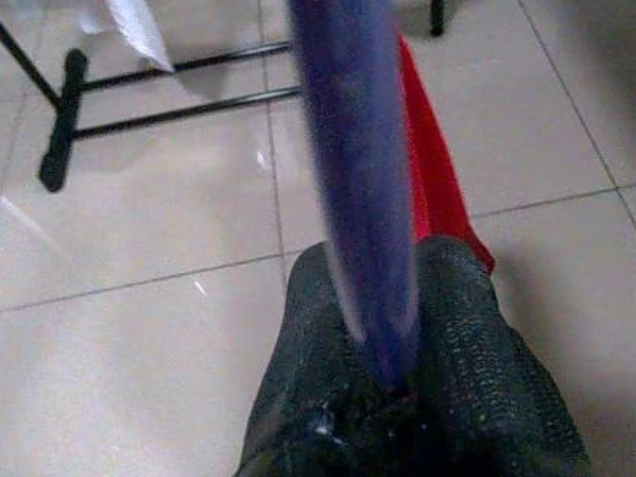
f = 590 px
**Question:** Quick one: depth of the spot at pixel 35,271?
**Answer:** 40.3 inches

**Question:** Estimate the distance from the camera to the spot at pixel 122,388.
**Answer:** 34.7 inches

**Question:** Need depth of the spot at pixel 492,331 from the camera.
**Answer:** 2.5 inches

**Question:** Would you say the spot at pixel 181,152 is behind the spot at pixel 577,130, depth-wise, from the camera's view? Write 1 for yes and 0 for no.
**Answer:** 1

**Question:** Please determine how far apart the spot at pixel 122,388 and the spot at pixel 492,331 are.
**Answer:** 35.3 inches

